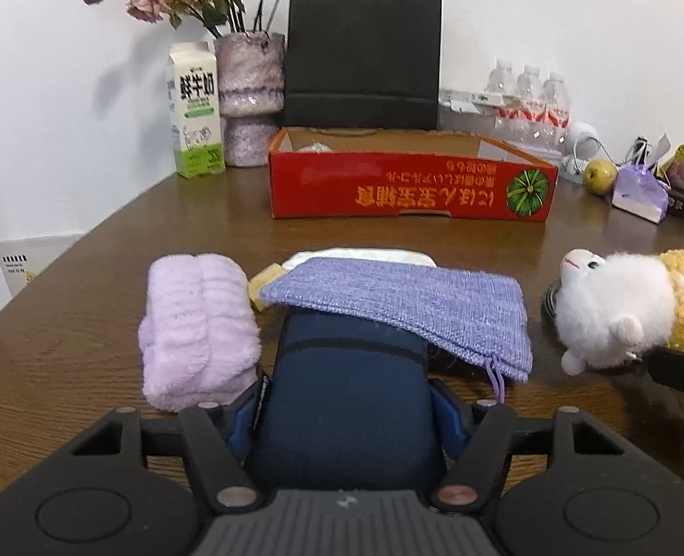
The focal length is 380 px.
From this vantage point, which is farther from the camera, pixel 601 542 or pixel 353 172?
pixel 353 172

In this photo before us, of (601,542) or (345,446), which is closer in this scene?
(601,542)

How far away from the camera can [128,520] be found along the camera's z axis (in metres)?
0.045

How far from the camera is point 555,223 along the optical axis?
1.350 ft

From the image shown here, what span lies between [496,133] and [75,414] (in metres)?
0.742

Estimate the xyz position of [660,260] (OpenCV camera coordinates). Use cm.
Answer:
(17.1, -1.2, 14.9)

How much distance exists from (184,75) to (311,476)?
606 mm

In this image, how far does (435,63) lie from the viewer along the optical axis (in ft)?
1.754

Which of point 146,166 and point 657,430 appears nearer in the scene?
point 657,430

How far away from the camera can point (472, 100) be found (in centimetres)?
56.5

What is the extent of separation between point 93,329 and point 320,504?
23.4cm

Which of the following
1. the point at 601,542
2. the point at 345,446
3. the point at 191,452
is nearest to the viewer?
the point at 601,542

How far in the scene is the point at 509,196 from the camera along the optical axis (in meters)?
0.390

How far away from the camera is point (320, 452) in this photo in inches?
4.09

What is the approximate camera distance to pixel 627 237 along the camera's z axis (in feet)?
1.297

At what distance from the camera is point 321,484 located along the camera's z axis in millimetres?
96

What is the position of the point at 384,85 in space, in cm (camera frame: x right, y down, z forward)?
(6.9, -31.9, 56.2)

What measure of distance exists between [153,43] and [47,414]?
0.763m

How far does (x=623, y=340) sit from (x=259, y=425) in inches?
6.01

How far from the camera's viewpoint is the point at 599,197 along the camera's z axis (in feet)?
1.856

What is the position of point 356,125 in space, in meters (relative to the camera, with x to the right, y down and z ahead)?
(0.024, -0.255, 0.596)

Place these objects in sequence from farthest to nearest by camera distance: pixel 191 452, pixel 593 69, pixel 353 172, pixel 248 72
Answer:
pixel 593 69 > pixel 248 72 > pixel 353 172 > pixel 191 452

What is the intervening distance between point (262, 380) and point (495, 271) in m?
0.228
